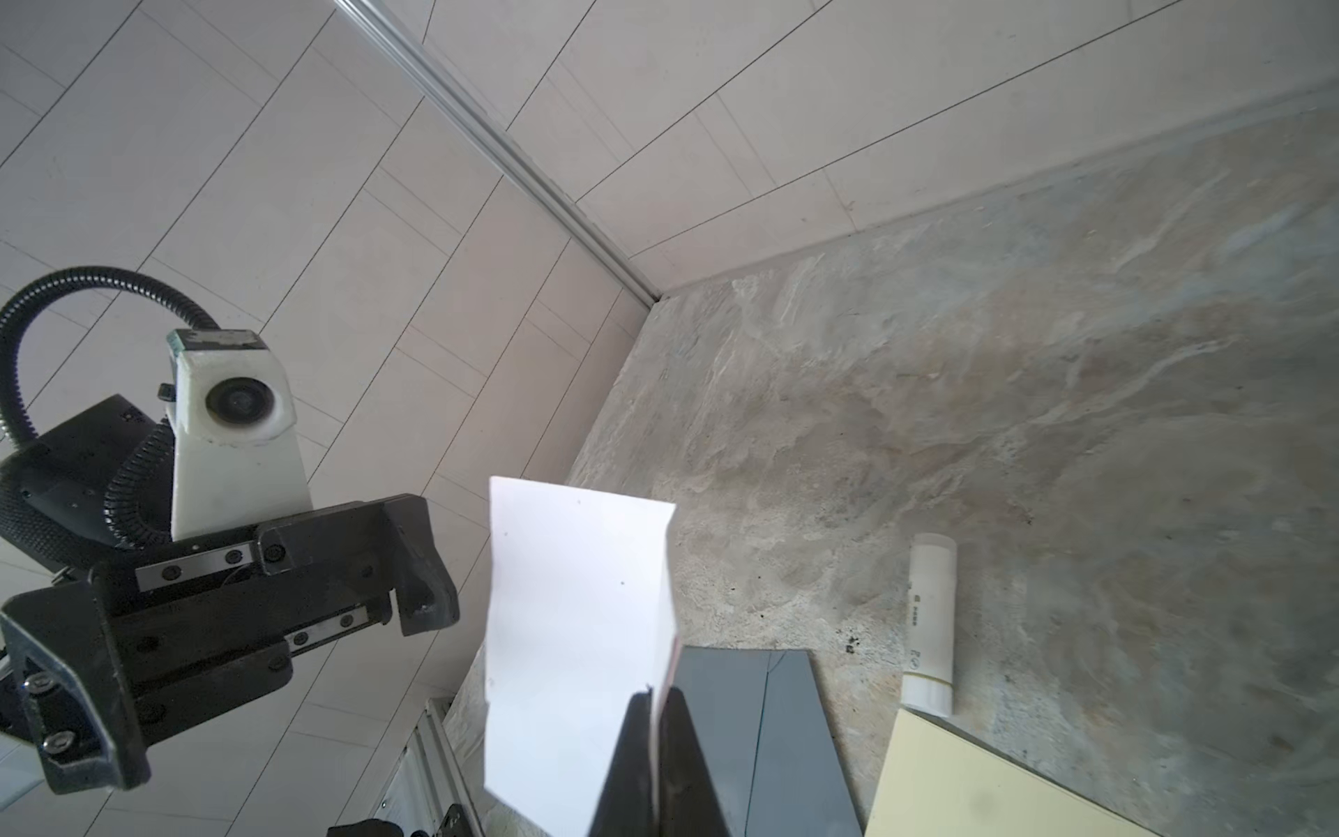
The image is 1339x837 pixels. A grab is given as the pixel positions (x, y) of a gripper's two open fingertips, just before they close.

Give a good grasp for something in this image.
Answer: [[900, 619], [978, 628]]

